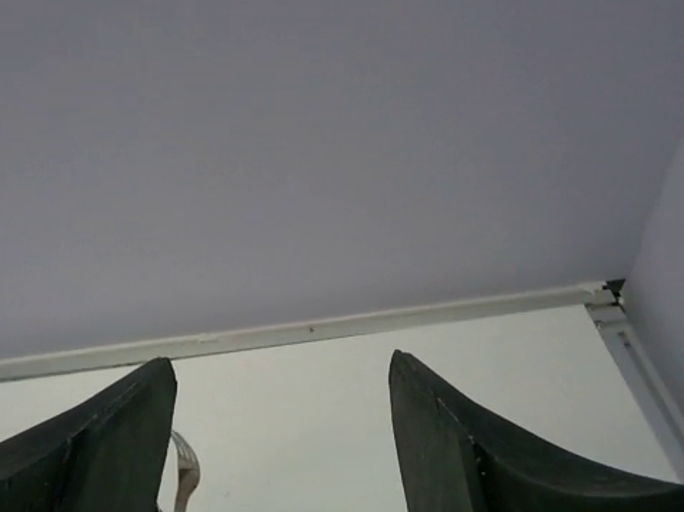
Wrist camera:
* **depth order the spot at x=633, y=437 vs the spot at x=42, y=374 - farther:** The spot at x=42, y=374.
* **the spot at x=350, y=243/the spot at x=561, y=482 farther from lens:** The spot at x=350, y=243.
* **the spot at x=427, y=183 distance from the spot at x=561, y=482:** 57.4 cm.
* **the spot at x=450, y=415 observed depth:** 9.8 cm.
